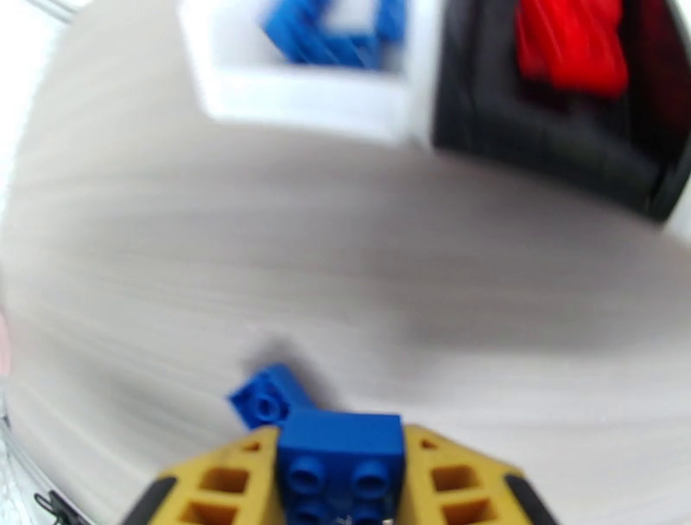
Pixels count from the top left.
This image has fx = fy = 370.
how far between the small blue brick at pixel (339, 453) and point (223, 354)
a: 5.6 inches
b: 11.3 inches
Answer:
a
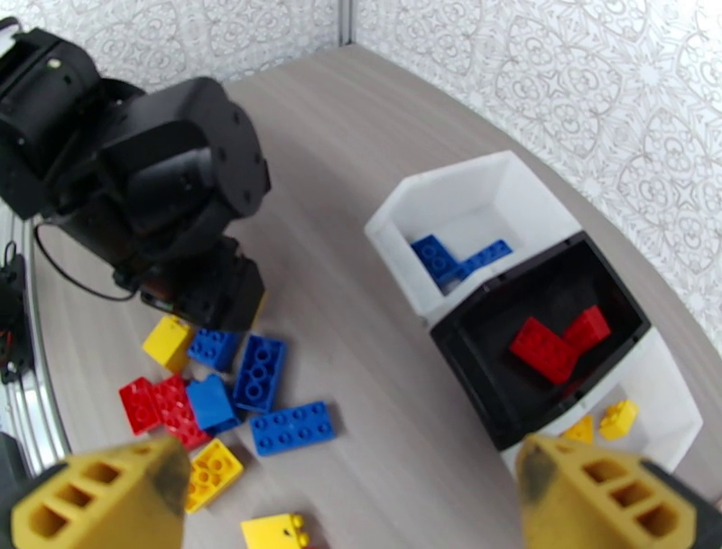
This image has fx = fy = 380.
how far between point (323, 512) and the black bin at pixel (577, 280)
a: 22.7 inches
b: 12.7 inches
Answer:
b
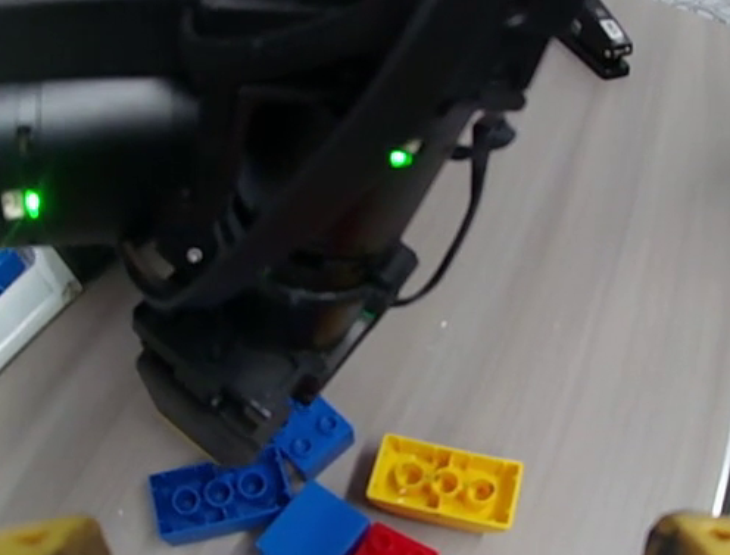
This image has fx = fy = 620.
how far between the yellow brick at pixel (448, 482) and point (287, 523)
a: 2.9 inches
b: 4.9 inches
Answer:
a
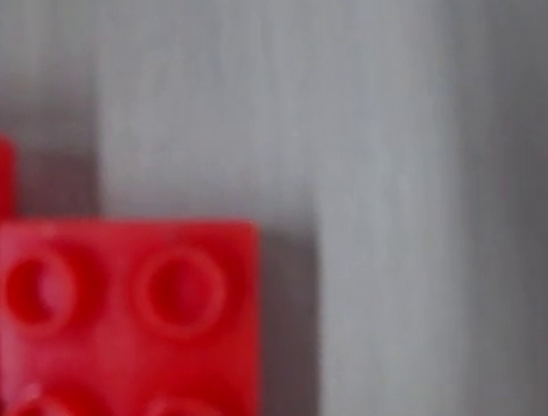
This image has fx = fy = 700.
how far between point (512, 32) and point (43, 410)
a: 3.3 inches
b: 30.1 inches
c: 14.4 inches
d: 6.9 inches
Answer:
a
